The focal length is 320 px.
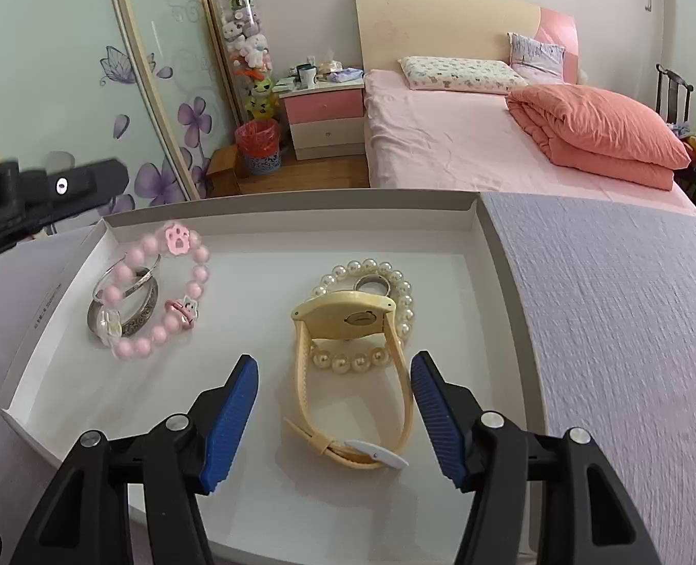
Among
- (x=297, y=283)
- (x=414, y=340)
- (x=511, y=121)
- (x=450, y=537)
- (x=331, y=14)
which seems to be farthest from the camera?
(x=331, y=14)

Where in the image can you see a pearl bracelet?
(402,300)

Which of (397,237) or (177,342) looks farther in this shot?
(397,237)

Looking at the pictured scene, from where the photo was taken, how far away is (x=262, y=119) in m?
1.712

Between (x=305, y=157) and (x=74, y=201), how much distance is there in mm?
1869

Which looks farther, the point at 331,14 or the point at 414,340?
the point at 331,14

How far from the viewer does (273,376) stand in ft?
0.517

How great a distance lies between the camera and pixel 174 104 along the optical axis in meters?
1.173

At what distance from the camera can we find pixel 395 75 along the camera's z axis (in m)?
1.501

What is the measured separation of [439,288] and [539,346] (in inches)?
2.78

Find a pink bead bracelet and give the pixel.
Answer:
(155, 295)

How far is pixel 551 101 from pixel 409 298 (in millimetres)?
1091

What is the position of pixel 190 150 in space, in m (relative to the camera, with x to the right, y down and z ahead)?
(-0.793, -0.670, 1.365)

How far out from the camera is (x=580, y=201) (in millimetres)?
237

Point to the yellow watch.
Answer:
(343,318)

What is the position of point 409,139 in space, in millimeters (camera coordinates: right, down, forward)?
(209, -479, 974)

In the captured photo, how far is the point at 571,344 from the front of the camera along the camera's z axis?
5.94 inches

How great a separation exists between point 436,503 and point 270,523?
0.240 ft

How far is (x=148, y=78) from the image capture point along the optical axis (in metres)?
0.924

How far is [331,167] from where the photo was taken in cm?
171.8

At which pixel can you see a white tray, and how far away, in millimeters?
(500, 274), 159 millimeters

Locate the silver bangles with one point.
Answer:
[130, 300]
